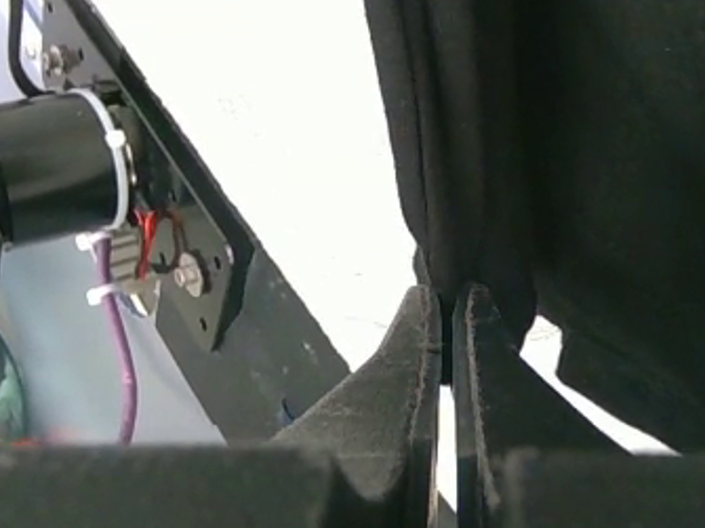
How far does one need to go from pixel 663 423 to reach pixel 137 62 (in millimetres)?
273

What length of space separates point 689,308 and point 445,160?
0.203ft

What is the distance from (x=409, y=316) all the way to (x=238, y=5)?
0.622ft

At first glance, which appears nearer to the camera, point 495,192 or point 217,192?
point 495,192

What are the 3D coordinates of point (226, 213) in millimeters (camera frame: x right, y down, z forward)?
(-49, -20, 333)

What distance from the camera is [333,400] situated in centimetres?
9.4

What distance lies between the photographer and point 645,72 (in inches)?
6.12

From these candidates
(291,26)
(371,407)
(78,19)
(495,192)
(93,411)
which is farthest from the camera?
(93,411)

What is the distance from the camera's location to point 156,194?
371 millimetres

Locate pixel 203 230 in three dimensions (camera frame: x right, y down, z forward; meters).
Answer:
(-0.059, -0.014, 0.342)

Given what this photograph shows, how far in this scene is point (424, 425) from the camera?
0.087 meters

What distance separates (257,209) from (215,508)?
0.276 metres

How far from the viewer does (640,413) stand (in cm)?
18.3

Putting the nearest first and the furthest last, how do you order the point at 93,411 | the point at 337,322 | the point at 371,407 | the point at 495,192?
1. the point at 371,407
2. the point at 495,192
3. the point at 337,322
4. the point at 93,411

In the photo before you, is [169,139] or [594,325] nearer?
[594,325]

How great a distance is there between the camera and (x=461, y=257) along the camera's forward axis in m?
0.152

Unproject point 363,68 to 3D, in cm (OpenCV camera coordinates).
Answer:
(0.3, -5.6, 23.4)

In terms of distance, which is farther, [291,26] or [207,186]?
[207,186]

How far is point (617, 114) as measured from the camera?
6.46 inches

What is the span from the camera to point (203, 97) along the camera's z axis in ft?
1.052

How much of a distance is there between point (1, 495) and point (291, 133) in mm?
244

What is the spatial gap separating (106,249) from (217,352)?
0.091 meters

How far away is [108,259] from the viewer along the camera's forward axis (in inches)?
16.81
